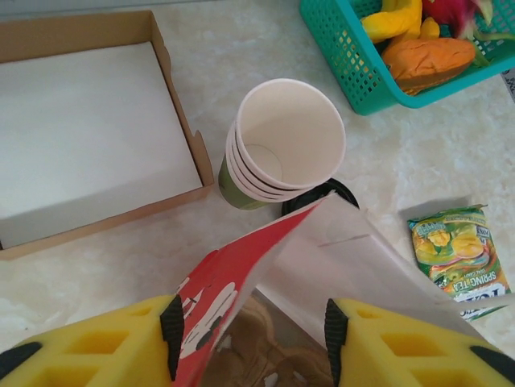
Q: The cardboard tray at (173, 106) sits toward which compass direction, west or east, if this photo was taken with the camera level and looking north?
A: West.
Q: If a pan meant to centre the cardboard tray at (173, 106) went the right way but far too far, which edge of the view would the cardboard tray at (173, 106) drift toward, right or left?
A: Right.
